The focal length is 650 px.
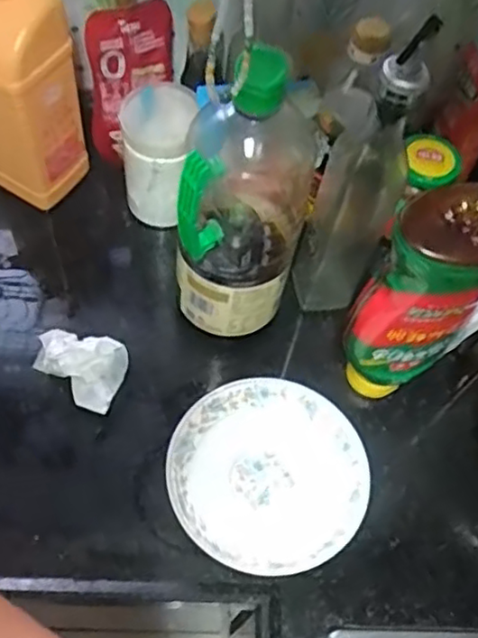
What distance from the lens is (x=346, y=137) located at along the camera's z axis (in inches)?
21.35

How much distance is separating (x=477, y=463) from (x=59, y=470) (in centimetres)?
39.4

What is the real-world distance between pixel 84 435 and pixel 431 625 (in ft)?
1.138

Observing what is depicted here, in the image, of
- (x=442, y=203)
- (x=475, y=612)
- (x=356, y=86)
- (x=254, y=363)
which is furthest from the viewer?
(x=254, y=363)

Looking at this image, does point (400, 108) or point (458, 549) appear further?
point (458, 549)

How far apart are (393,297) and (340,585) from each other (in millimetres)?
248

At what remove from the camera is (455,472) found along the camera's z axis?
620mm

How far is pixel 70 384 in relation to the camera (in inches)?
23.97

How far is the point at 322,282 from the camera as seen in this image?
0.644 metres

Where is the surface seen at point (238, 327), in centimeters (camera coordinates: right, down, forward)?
(-0.1, 0.9, 61.8)

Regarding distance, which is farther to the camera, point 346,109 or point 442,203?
point 346,109

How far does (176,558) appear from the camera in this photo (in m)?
0.544

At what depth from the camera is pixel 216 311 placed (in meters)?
0.601

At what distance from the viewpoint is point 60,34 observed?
593 millimetres

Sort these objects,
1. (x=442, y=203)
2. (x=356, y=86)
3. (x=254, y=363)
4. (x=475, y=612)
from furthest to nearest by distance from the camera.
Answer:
(x=254, y=363)
(x=356, y=86)
(x=475, y=612)
(x=442, y=203)

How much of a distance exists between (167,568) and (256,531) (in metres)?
0.084

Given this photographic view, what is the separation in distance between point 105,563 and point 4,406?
17.9 centimetres

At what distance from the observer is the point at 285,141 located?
66.0cm

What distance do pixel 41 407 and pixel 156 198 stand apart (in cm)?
24.9

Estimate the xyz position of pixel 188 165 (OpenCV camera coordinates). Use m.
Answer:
(-0.036, -0.108, 0.475)

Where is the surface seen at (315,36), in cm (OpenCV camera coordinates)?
(7.5, -28.2, 69.1)

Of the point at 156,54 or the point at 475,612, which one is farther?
the point at 156,54

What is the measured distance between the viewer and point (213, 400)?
1.975 ft
